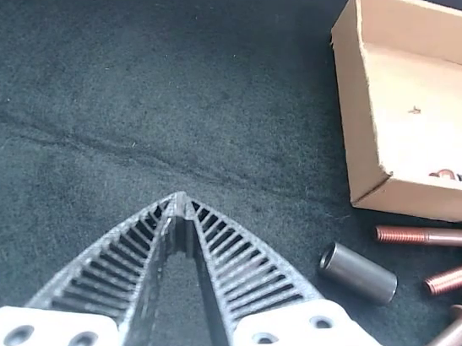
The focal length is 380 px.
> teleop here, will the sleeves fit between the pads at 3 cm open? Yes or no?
yes
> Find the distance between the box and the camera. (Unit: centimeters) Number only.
25.2
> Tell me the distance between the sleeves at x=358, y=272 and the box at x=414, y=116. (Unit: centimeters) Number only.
13.2
